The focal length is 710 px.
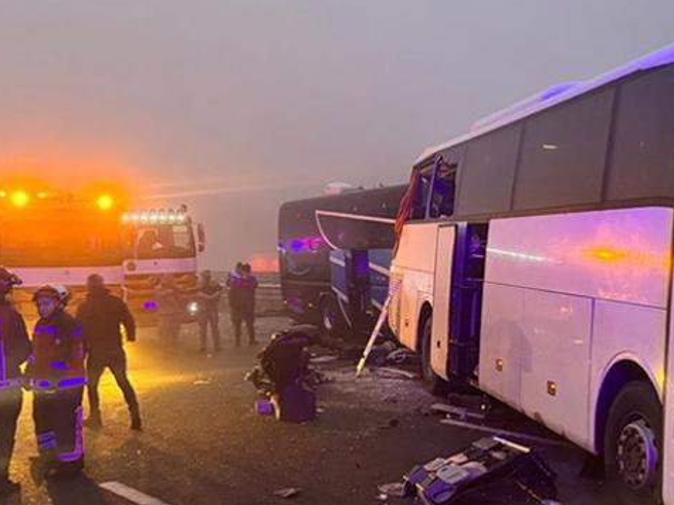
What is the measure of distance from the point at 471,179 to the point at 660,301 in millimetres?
4226

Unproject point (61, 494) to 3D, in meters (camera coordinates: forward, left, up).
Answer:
(6.30, 2.29, -2.05)

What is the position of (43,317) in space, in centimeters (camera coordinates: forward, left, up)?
(695, 265, -60)

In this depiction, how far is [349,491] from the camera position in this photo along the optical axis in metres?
6.00

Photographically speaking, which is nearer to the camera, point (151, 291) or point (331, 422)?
point (331, 422)

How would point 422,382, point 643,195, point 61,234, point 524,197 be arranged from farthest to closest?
point 61,234, point 422,382, point 524,197, point 643,195

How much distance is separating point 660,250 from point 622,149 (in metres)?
1.05

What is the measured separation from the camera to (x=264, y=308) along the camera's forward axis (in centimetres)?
2586

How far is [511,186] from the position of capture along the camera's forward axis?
287 inches

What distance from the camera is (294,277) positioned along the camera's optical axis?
21.2 m

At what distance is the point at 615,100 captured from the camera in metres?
5.48

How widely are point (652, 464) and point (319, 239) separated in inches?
627

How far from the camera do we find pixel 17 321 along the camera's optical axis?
6.47 m

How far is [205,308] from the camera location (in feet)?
51.6

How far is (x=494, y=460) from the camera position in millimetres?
5674

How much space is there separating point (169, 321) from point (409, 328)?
6974 mm

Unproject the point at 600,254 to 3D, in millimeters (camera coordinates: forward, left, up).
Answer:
(5313, -2046, -13)

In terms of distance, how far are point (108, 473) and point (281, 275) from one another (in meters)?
15.5

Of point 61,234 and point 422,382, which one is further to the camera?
point 61,234

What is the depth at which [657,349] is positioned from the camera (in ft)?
14.7

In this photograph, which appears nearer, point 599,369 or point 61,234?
point 599,369

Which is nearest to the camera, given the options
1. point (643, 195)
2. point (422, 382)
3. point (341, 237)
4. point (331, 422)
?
point (643, 195)

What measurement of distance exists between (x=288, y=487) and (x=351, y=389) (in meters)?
4.42
